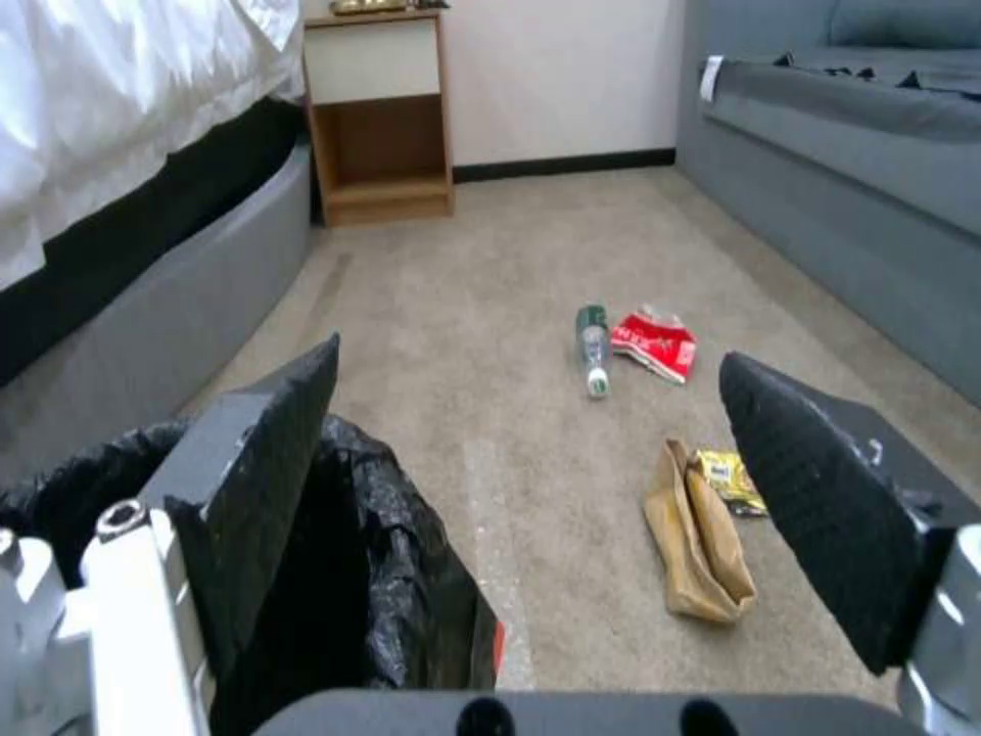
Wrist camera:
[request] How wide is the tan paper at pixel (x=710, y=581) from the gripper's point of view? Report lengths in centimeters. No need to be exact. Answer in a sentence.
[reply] A grasp on the tan paper at pixel (x=710, y=581) requires a jaw opening of about 9 centimeters.
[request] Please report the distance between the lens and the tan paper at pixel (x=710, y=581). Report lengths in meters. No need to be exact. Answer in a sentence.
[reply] The estimated depth of the tan paper at pixel (x=710, y=581) from the camera is 0.50 meters.
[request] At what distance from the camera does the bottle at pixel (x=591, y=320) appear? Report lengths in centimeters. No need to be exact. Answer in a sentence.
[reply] From the viewpoint of this photo, the bottle at pixel (x=591, y=320) is 88 centimeters away.
